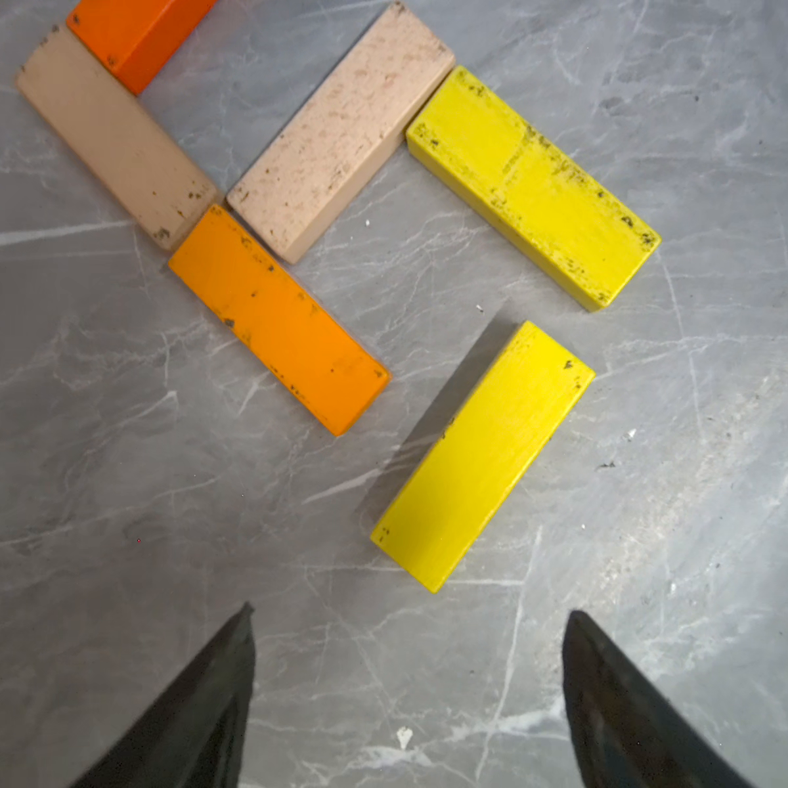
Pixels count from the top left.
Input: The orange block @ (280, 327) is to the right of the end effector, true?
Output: No
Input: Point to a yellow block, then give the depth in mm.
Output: (483, 455), 150 mm
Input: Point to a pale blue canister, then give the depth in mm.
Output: Pale blue canister not found
